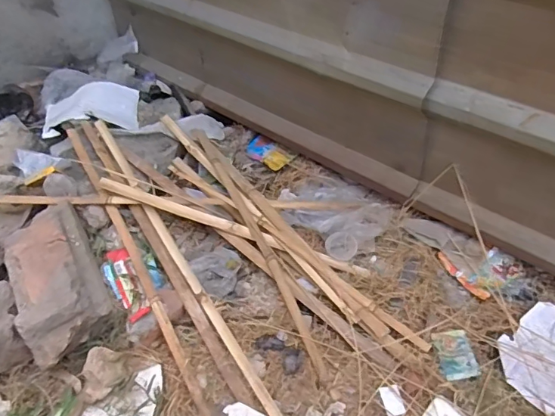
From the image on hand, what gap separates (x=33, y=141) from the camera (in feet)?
4.247

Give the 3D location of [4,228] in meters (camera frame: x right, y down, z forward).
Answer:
(-0.625, 0.048, 1.103)

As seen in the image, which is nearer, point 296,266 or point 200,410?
point 200,410

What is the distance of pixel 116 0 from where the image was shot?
5.060 feet

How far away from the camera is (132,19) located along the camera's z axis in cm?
154.7

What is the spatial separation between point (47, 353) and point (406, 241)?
2.482 feet

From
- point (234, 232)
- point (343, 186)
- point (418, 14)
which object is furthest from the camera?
point (343, 186)

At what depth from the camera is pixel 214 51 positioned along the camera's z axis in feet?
4.495

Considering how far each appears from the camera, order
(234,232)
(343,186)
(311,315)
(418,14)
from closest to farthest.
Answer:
1. (418,14)
2. (311,315)
3. (234,232)
4. (343,186)

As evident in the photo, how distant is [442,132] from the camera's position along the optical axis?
1.033 meters

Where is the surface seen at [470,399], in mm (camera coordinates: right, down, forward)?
(337, 335, 842)

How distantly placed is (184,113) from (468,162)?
2.662 feet

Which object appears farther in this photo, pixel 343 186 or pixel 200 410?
pixel 343 186

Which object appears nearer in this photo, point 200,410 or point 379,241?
point 200,410

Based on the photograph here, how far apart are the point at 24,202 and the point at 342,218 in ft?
2.422

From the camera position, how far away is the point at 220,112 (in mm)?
1454

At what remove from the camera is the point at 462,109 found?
89.1 cm

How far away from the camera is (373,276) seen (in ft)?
3.334

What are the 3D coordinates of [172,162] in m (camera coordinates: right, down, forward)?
(-0.278, -0.119, 1.274)

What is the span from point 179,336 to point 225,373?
127mm

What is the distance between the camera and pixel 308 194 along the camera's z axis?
47.70 inches

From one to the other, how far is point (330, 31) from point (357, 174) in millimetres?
361

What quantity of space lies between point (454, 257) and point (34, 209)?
0.962 m
